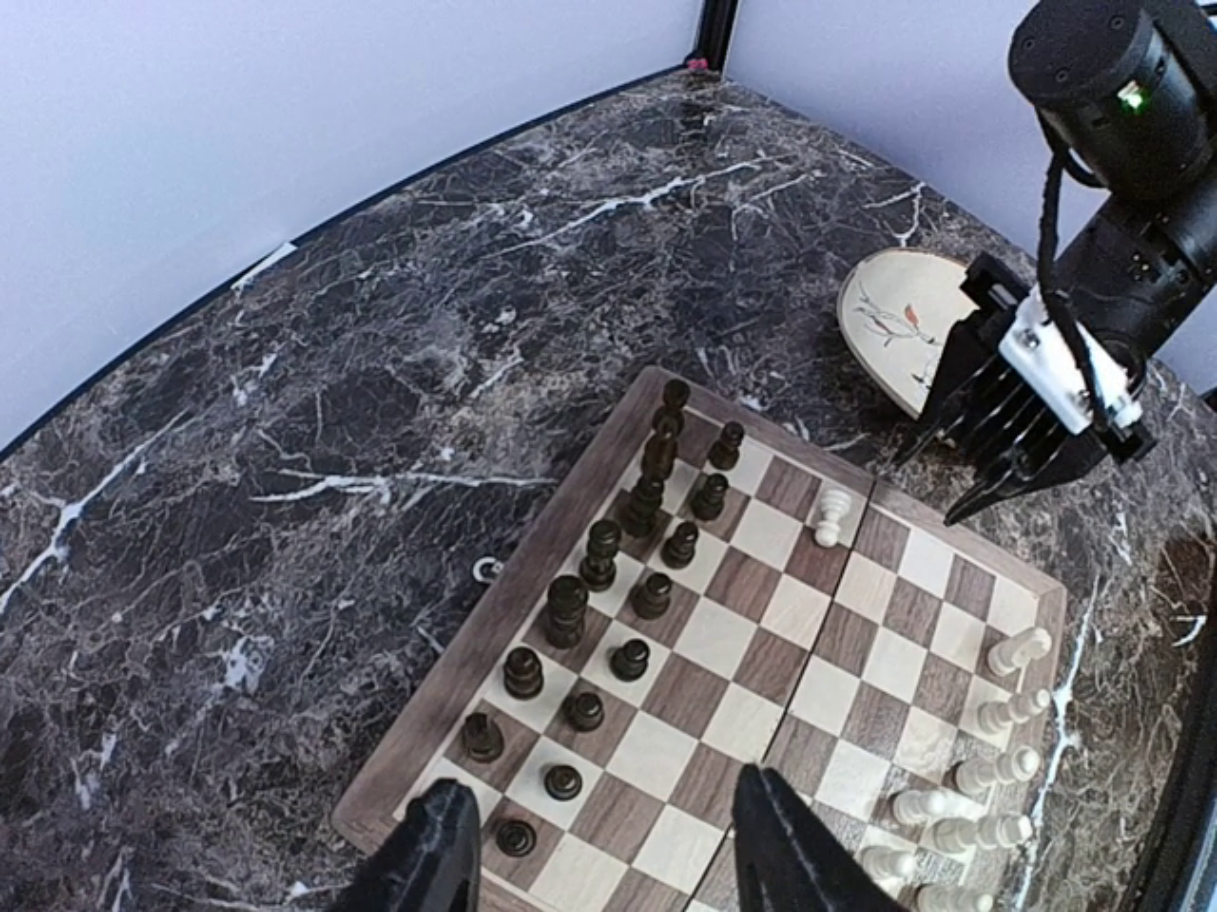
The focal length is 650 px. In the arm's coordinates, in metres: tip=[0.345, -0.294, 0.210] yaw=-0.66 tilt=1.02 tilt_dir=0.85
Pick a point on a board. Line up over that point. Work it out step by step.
Board: pixel (826, 665)
Spot straight below the gripper: (565, 831)
Error right in the picture ≈ 0.120 m
Error up in the picture ≈ 0.069 m
Picture right, in the arm's axes = (cos(yaw), sin(yaw)) = (cos(-0.66), sin(-0.66)) = (0.790, -0.613)
Picture up, in the arm's axes = (-sin(yaw), cos(yaw)) = (0.613, 0.790)
Move = error right × picture right + error up × picture up = 0.120 × (0.790, -0.613) + 0.069 × (0.613, 0.790) = (0.137, -0.019) m
Target = tip + move = (0.345, -0.294) + (0.137, -0.019) = (0.482, -0.313) m
Distance to move = √(0.137² + (-0.019)²) = 0.138 m
Lined up already (within 0.02 m)? 0.138 ≥ 0.02, so no
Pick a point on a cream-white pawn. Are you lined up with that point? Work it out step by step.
Cream-white pawn: pixel (833, 504)
Spot straight below the gripper: (565, 831)
Error right in the picture ≈ 0.133 m
Error up in the picture ≈ 0.149 m
Picture right, in the arm's axes = (cos(yaw), sin(yaw)) = (cos(-0.66), sin(-0.66)) = (0.790, -0.613)
Picture up, in the arm's axes = (-sin(yaw), cos(yaw)) = (0.613, 0.790)
Move = error right × picture right + error up × picture up = 0.133 × (0.790, -0.613) + 0.149 × (0.613, 0.790) = (0.196, 0.036) m
Target = tip + move = (0.345, -0.294) + (0.196, 0.036) = (0.541, -0.258) m
Distance to move = √(0.196² + 0.036²) = 0.199 m
Lined up (within 0.02 m)? 0.199 ≥ 0.02, so no
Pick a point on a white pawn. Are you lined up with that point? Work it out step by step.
White pawn: pixel (1023, 646)
Spot straight below the gripper: (565, 831)
Error right in the picture ≈ 0.217 m
Error up in the picture ≈ 0.061 m
Picture right, in the arm's axes = (cos(yaw), sin(yaw)) = (cos(-0.66), sin(-0.66)) = (0.790, -0.613)
Picture up, in the arm's axes = (-sin(yaw), cos(yaw)) = (0.613, 0.790)
Move = error right × picture right + error up × picture up = 0.217 × (0.790, -0.613) + 0.061 × (0.613, 0.790) = (0.209, -0.085) m
Target = tip + move = (0.345, -0.294) + (0.209, -0.085) = (0.554, -0.379) m
Distance to move = √(0.209² + (-0.085)²) = 0.226 m
Lined up (within 0.02 m)? 0.226 ≥ 0.02, so no
